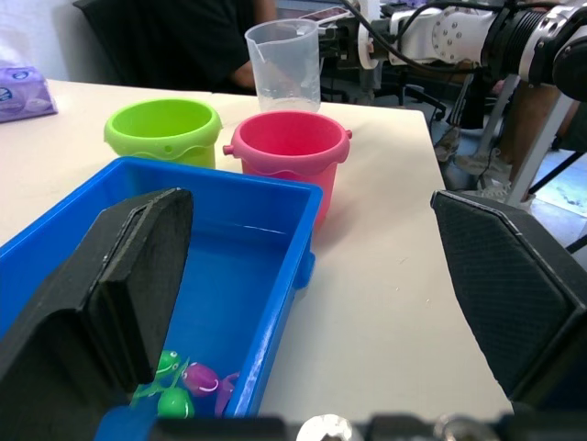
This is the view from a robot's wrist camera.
In this image, is the surface at 569,37 over 10 cm away from the camera? Yes or no?
Answer: yes
Is the surface at 459,198 more in the foreground than the surface at 174,30? Yes or no?
Answer: yes
Next, the distance between the surface at 123,224 and the surface at 213,407.
Answer: ~19 cm
Find which of the surface at 123,224 and the surface at 213,407 lies farther from the camera.
Answer: the surface at 213,407
